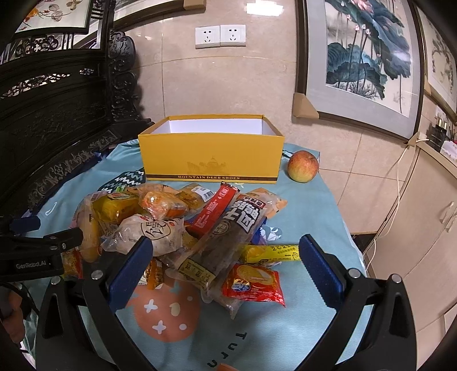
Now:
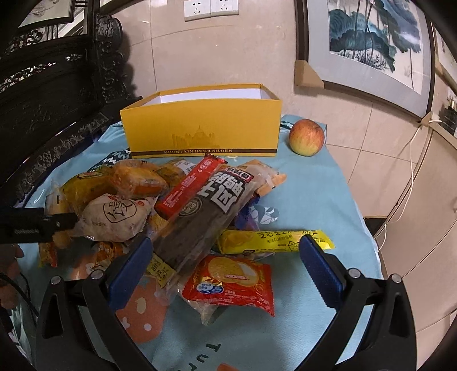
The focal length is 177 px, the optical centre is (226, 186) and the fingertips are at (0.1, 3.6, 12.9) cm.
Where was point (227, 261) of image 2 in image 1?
[249, 268]
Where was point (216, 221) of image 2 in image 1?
[241, 238]
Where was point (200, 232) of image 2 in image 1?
[230, 246]
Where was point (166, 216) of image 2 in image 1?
[198, 234]
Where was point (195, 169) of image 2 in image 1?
[216, 196]
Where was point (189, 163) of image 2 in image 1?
[205, 189]
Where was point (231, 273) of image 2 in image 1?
[254, 276]
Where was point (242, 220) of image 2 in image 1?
[256, 238]
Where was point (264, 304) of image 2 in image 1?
[279, 298]
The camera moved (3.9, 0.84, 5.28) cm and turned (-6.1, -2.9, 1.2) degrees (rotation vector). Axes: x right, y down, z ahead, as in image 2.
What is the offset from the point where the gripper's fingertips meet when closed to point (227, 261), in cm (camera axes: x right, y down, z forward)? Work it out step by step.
Same point in image 1: (249, 268)
Lens distortion: too large to triangulate
Depth ≈ 15.2 cm
Right of the camera ≈ 0.1 cm
Down from the camera ≈ 6.9 cm
Offset = (right, down, depth) − fingertips = (0.1, 6.9, 15.2) − (0.1, 3.6, 12.9) = (0.0, 3.3, 2.3) cm
Between the fingers? no
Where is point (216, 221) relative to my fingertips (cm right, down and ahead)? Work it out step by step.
Same point in image 1: (241, 238)
Lens distortion: small
Without the rotation = (241, 238) rotated by (6.1, 2.9, -1.2) degrees = (250, 218)
Disparity in x = 250 − 216 = 34 px
Pixels from centre = 250 − 226 = 24 px
Depth = (focal length × move right − pixels from centre × move ahead) / disparity = (177 × 3.9 − 24 × 5.28) / 34 = (690.3 − 126.72) / 34 = 563.58 / 34 = 16.6 cm
Right of the camera = (x − centre x) × depth / focal length = (216 − 226) × 16.6 / 177 = -0.9 cm
Down from the camera = (y − centre y) × depth / focal length = (221 − 186) × 16.6 / 177 = 3.3 cm
Offset = (right, down, depth) − fingertips = (-0.9, 3.3, 16.6) − (0.1, 3.6, 12.9) = (-1.0, -0.3, 3.7) cm
Between the fingers? no
